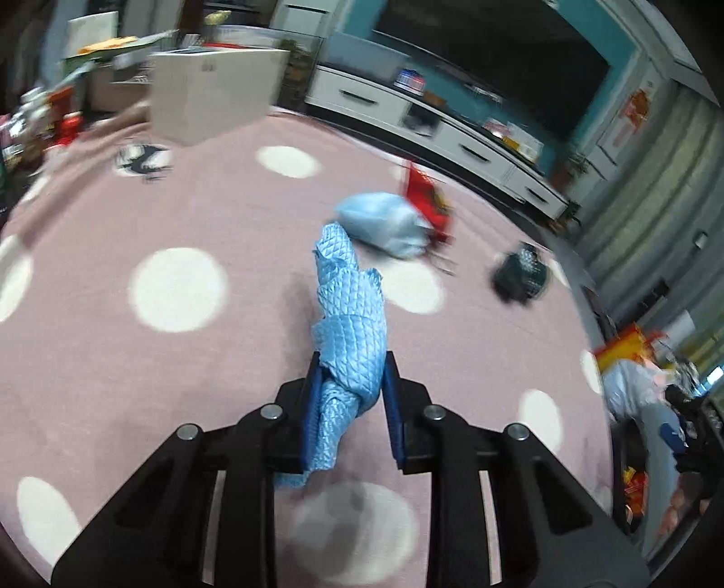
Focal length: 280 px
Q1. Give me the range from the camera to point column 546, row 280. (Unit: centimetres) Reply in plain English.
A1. Point column 546, row 280 is at a depth of 25 centimetres.

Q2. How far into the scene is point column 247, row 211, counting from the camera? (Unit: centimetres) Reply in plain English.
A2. The range from the camera to point column 247, row 211 is 22 centimetres.

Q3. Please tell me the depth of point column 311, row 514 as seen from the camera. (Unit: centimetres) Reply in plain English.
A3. Seen from the camera, point column 311, row 514 lies at a depth of 11 centimetres.

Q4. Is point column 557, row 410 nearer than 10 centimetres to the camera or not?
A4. No.

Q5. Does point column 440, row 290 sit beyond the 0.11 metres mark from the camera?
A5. Yes.

